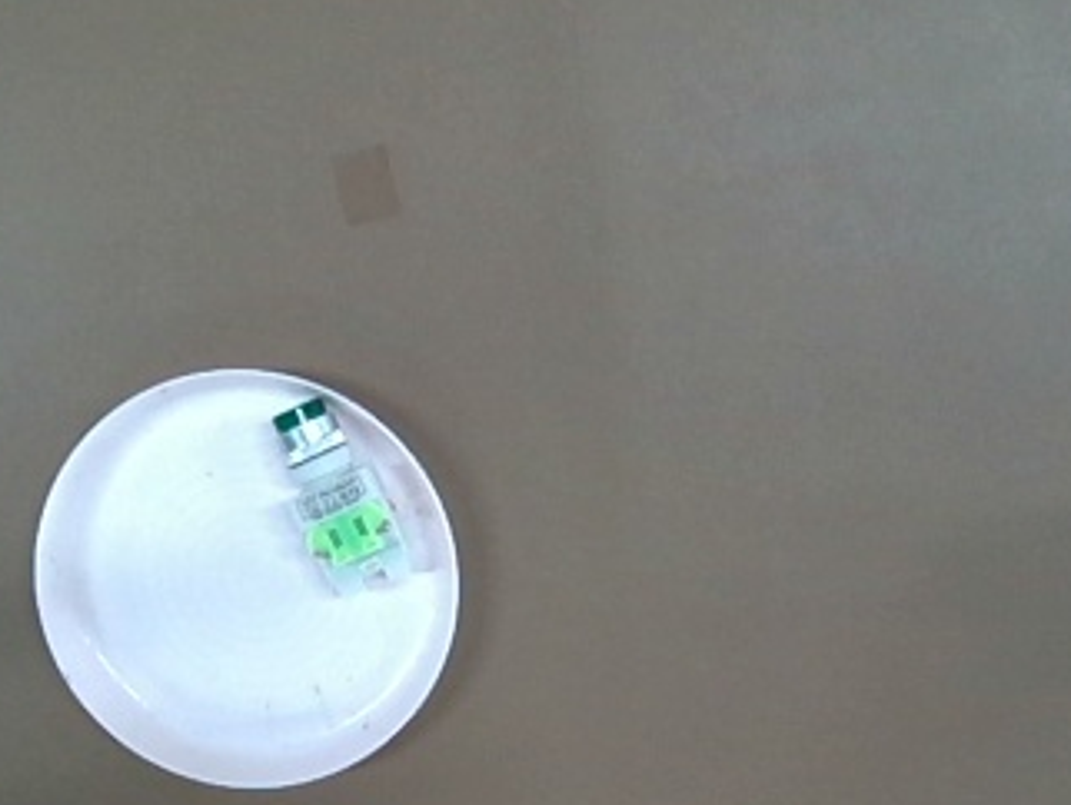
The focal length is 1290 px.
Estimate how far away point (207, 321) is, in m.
0.56
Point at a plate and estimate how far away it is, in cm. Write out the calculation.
Location: (204, 640)
Edges: (34, 578), (457, 578)
Apparent size = 457 - 34 = 423 px
Actual size: about 18.6 cm
Distance from the camera = focal length * actual size / apparent size = 1290 * 18.6 / 423 = 56.7 cm
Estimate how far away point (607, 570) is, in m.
0.57
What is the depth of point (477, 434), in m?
0.56
